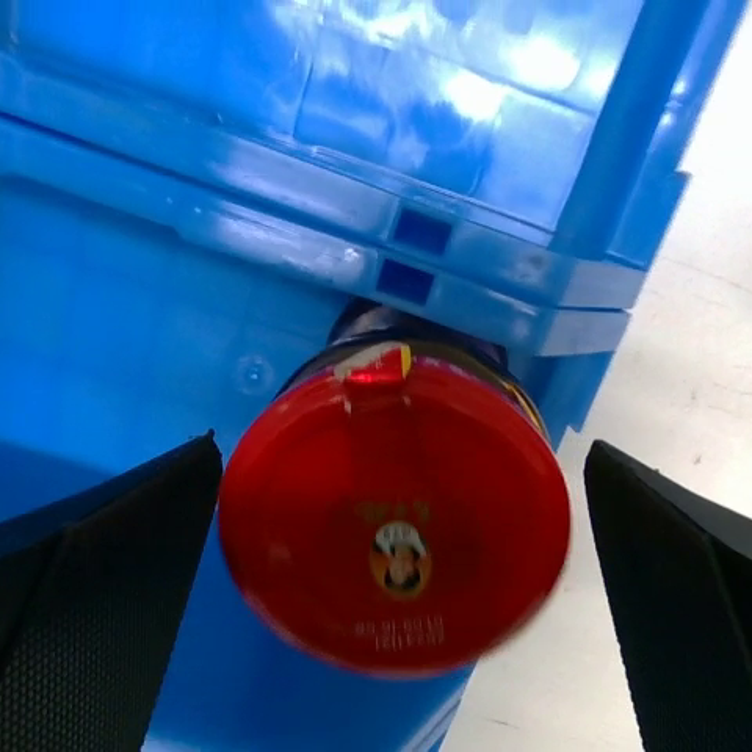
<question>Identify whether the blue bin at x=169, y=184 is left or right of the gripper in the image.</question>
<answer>left</answer>
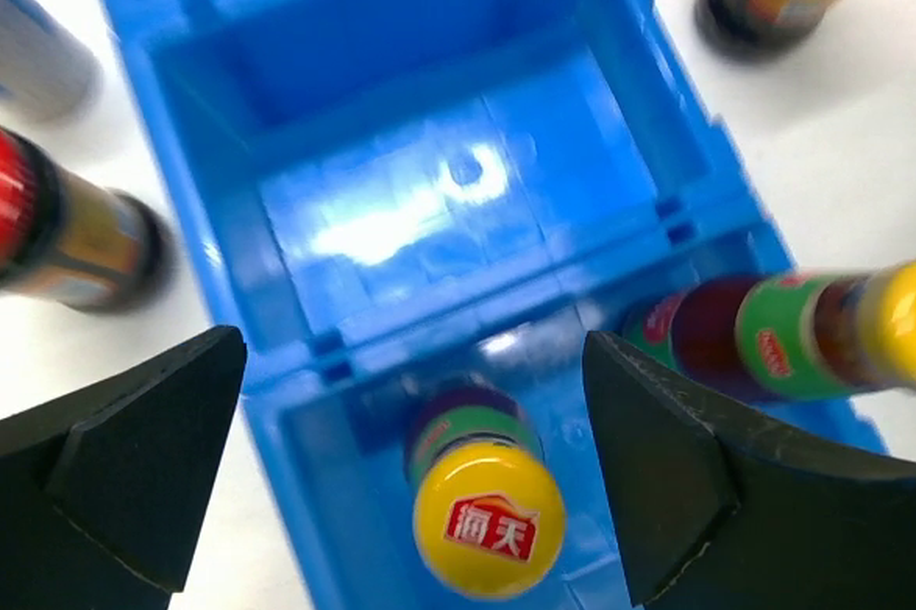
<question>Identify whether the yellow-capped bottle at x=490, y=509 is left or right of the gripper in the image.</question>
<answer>right</answer>
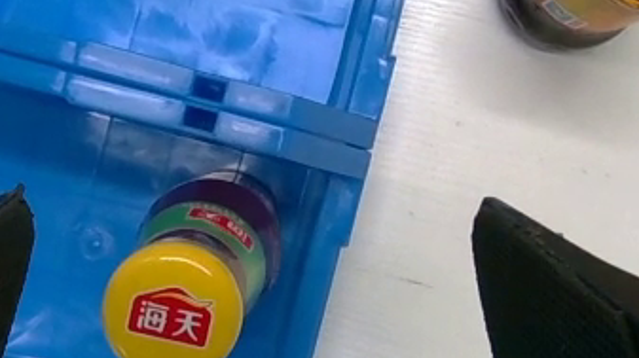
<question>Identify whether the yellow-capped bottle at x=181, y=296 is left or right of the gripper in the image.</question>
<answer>left</answer>
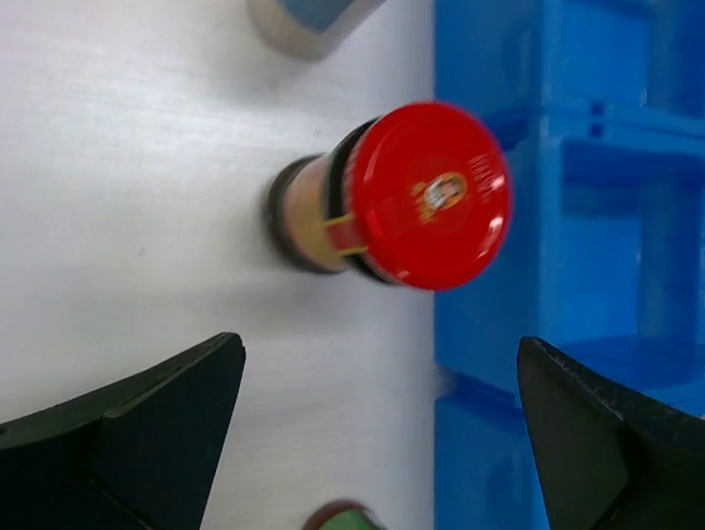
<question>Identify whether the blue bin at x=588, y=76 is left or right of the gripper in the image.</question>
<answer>right</answer>
